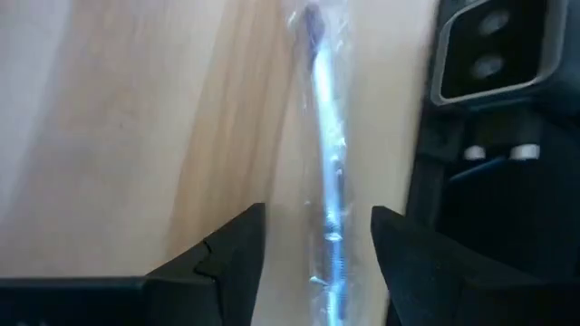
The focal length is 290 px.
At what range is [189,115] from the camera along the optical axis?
0.333 feet

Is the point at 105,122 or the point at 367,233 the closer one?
the point at 105,122

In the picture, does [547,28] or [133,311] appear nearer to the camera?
[133,311]

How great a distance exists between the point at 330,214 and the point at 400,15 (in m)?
0.097

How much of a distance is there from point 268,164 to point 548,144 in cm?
10.2

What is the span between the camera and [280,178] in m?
0.113

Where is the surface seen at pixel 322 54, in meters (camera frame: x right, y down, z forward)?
(0.012, -0.046, 0.120)

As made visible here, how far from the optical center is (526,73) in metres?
0.098

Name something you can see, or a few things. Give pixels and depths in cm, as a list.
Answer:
- blue toothbrush (323, 172): 11.9 cm

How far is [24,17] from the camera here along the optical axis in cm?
8.5

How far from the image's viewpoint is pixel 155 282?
0.037m

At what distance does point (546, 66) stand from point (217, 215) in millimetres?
120

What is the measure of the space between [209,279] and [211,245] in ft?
0.052

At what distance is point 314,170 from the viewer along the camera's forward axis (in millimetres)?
118

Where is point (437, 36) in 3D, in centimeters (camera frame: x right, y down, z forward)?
(6.9, -6.2, 13.9)

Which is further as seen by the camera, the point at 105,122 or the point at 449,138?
the point at 449,138

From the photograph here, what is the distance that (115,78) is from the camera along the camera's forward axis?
0.093 metres

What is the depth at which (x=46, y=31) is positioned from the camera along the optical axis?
0.286 feet
